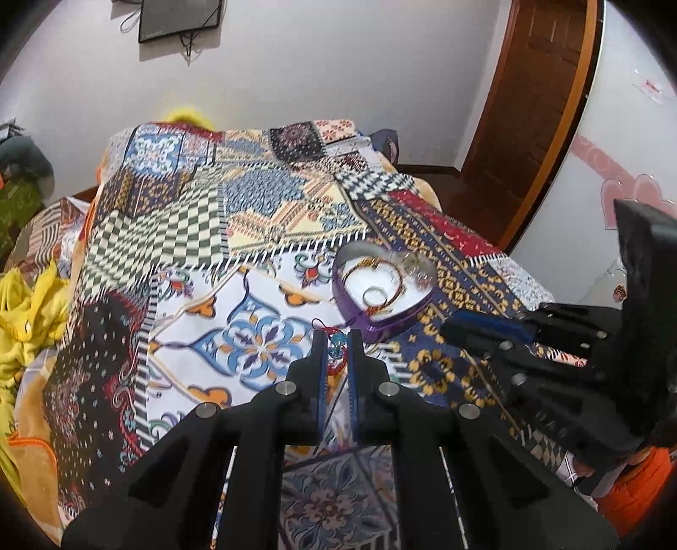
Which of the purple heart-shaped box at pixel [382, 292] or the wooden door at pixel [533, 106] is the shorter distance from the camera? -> the purple heart-shaped box
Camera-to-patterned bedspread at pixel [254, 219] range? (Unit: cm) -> 30.0 cm
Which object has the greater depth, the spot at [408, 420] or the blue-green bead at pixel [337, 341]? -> the blue-green bead at pixel [337, 341]
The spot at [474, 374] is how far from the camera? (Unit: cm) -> 19.6 cm
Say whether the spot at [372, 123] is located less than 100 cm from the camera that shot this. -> no
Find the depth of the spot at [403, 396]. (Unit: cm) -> 7.4 cm
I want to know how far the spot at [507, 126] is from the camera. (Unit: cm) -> 138.9 cm
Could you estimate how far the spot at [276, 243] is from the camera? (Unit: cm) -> 28.3 cm
